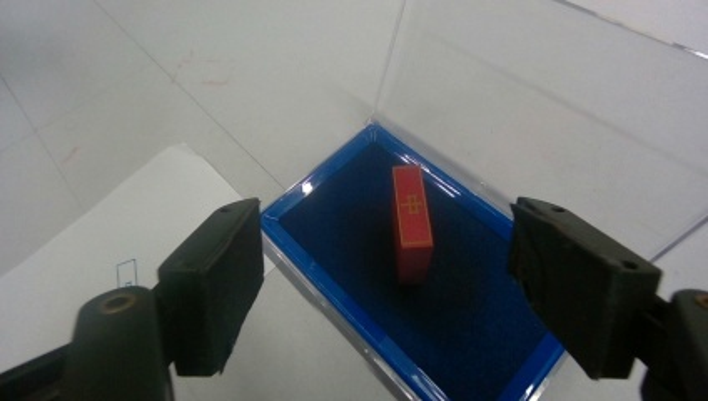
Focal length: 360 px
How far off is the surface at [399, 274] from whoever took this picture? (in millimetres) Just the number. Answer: 144
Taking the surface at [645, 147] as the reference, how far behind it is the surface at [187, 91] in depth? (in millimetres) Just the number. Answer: 56
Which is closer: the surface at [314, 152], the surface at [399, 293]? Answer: surface at [399, 293]
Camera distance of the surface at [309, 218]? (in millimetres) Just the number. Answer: 173
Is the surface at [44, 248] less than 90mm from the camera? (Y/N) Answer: N
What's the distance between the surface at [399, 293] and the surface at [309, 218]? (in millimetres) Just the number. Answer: 55
